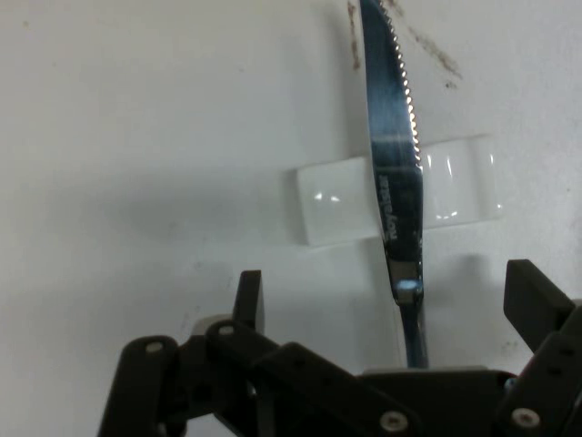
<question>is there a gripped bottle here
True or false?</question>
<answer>false</answer>
